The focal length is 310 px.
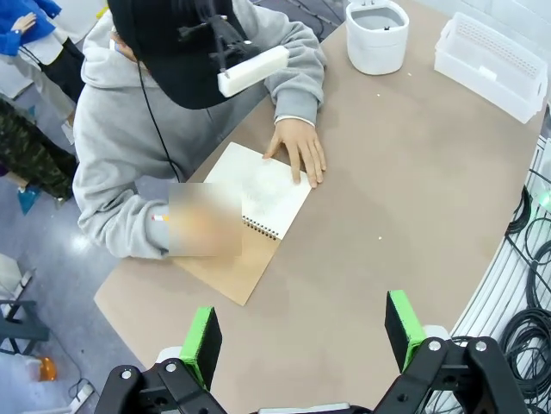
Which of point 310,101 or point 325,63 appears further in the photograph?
point 325,63

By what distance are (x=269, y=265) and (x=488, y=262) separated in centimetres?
42.1

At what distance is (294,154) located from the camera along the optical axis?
59.5 cm

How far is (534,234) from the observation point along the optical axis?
1.955 ft

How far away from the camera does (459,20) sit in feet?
2.001

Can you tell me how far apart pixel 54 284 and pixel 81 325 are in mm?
374

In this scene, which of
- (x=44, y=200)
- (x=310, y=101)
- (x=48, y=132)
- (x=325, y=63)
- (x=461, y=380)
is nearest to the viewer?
(x=461, y=380)

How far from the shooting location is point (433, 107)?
60.8 centimetres

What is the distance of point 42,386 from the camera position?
55.80 inches

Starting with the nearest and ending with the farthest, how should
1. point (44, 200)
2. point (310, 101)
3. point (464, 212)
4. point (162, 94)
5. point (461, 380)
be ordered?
point (461, 380) → point (464, 212) → point (162, 94) → point (310, 101) → point (44, 200)

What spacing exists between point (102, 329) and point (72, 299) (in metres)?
0.311

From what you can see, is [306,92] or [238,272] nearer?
[238,272]

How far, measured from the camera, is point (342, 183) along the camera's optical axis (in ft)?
1.934

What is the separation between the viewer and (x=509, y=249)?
1.968ft

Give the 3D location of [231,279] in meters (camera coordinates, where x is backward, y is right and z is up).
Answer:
(-0.566, -0.081, -0.127)

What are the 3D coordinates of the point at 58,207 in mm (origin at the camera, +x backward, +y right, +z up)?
(-1818, -1513, 28)

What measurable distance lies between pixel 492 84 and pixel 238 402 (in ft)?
2.752

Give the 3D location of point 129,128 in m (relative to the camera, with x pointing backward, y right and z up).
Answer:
(-0.558, -0.288, 0.163)

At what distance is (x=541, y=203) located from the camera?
60.2 cm

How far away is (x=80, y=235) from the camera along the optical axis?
170.2 centimetres

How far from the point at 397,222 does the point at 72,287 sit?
72.97 inches

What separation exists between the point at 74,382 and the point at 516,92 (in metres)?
2.385

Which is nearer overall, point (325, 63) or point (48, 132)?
point (325, 63)
